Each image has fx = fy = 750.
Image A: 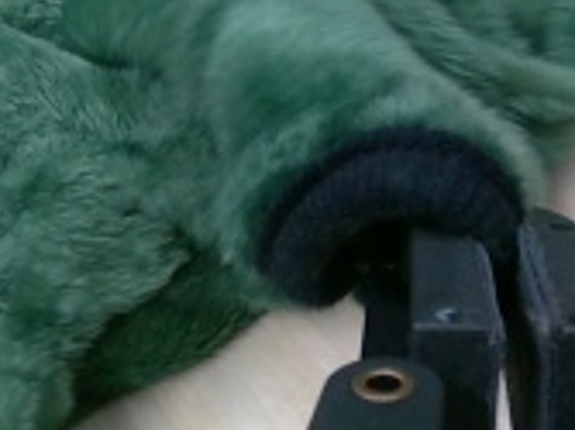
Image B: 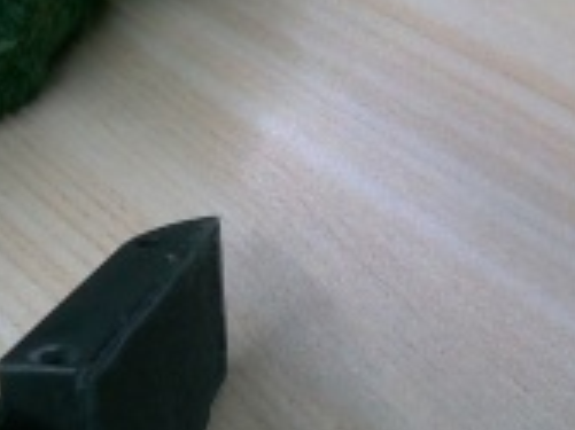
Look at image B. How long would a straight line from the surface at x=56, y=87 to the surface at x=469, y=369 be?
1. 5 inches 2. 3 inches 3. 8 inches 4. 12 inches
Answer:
2
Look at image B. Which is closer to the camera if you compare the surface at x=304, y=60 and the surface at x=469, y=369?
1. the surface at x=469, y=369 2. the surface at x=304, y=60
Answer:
1
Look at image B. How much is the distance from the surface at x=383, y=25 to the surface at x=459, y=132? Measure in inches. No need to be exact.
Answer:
1 inch
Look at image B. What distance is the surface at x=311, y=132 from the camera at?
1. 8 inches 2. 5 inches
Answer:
2
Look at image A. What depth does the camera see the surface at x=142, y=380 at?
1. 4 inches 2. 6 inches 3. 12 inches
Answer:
2
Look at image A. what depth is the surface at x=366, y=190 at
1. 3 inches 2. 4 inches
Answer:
2
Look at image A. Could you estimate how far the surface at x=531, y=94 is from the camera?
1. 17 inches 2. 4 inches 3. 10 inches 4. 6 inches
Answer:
4
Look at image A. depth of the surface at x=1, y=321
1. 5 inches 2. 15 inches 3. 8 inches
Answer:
1
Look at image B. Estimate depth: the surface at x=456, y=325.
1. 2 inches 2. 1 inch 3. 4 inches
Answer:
3
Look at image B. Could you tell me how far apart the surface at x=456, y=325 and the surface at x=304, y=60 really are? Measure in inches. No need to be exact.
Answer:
2 inches
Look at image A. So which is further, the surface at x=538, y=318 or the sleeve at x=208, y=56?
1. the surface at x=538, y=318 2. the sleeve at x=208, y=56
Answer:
2
